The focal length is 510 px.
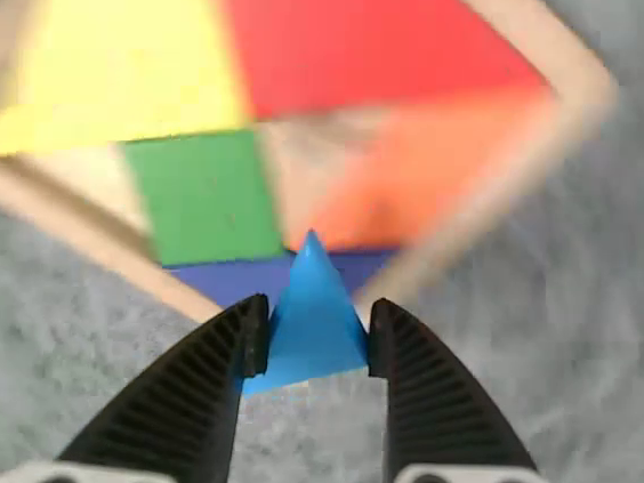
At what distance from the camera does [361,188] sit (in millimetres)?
135

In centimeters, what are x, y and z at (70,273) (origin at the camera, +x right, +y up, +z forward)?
(-7.9, -1.0, 16.2)

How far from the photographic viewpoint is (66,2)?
0.394 feet

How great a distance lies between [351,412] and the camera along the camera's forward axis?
186 mm

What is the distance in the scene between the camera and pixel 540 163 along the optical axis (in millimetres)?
136

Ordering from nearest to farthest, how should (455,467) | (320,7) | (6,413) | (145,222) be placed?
(455,467) < (320,7) < (145,222) < (6,413)

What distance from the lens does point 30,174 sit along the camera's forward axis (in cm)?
14.1

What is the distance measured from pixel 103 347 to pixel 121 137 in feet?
0.259

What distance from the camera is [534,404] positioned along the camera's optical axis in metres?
0.180

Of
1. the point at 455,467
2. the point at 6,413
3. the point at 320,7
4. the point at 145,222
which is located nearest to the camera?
the point at 455,467

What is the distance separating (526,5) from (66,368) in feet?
0.586

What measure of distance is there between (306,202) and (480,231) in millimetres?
52

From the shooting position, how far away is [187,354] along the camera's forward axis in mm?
104

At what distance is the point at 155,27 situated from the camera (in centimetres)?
12.0

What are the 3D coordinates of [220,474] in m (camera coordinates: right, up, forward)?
(-0.017, -0.040, 0.088)

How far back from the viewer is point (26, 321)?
6.75 inches

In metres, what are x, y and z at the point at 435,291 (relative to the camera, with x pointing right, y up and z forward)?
(0.035, -0.015, 0.159)

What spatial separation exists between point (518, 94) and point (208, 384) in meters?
0.095

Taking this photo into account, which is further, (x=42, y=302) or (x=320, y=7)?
(x=42, y=302)

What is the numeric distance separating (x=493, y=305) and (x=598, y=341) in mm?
38

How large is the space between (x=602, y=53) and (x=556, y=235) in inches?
1.97

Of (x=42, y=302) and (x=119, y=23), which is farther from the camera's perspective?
(x=42, y=302)

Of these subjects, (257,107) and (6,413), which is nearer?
(257,107)
